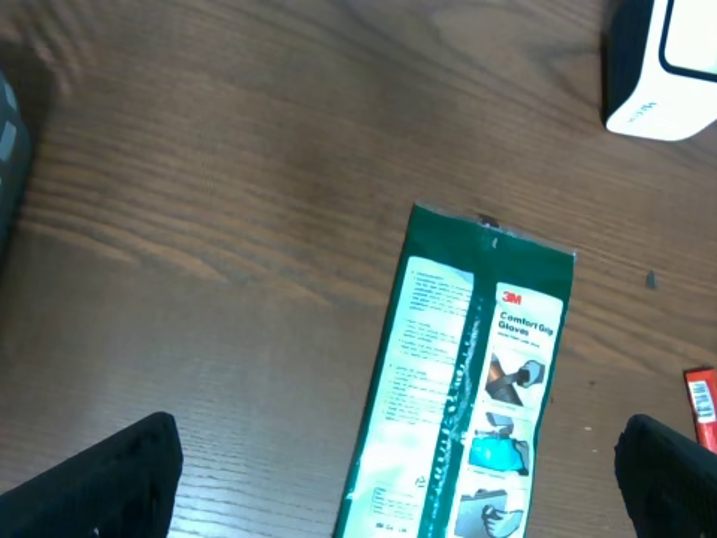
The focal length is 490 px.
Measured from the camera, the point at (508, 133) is 39.5 cm away.
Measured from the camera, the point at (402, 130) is 38.1 cm away.
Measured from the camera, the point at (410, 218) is 37.1 cm away.
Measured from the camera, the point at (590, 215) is 39.6 cm away.
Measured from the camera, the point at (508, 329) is 35.4 cm away.
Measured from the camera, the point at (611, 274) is 39.1 cm away.
